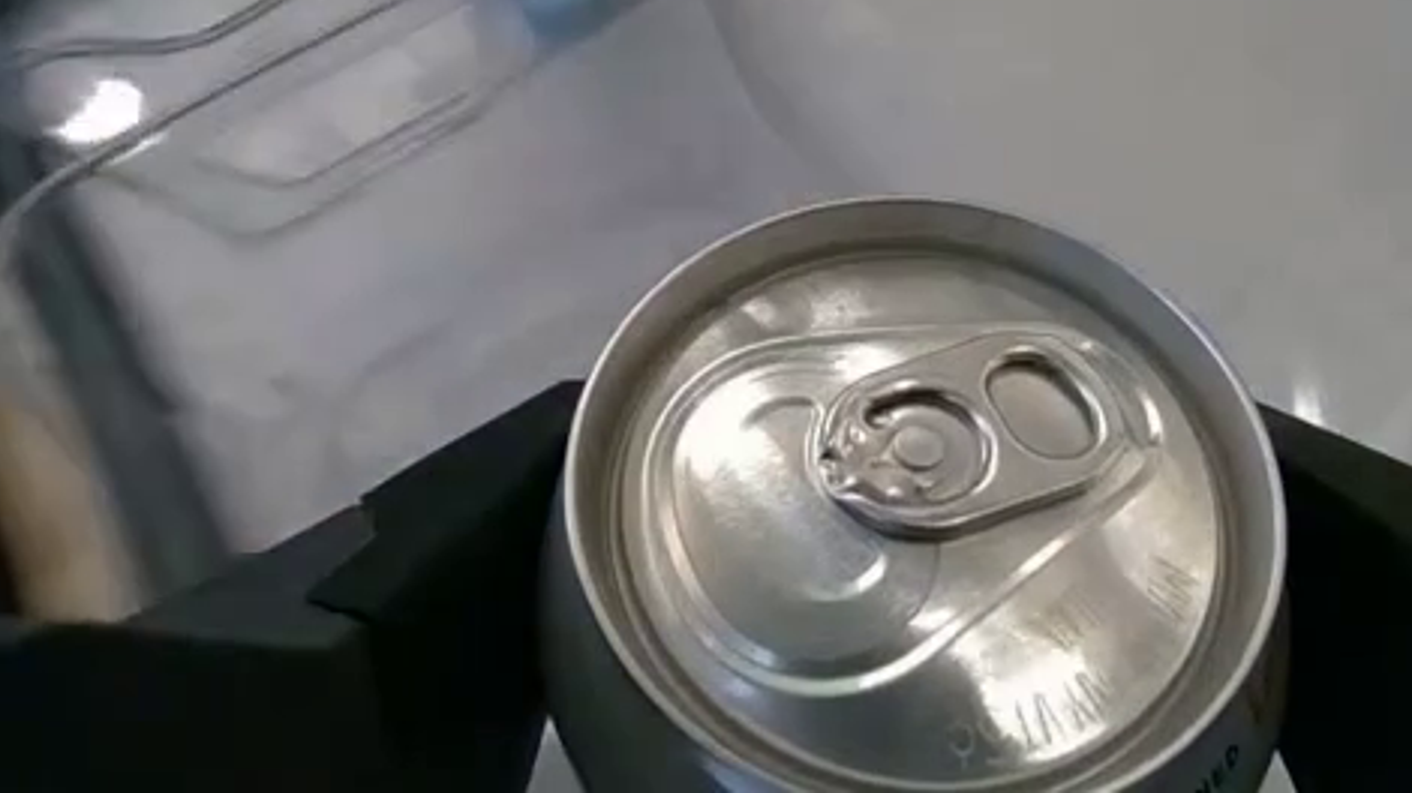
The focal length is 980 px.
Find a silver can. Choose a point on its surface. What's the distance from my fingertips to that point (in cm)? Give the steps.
Where the fingertips would meet: at (907, 431), depth ≈ 11.0 cm
Silver can: at (914, 569), depth ≈ 7.6 cm
Ahead = object depth - fingertip depth = 7.6 - 11.0 = -3.4 cm
Right of the fingertips ≈ -0.3 cm
Down from the fingertips ≈ 0.5 cm
Distance = √(ahead² + right² + down²) = √((-3.4)² + (-0.3)² + 0.5²) = 3.4 cm
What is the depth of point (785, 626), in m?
0.074
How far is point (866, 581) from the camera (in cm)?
7.5
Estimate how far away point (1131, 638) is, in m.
0.073
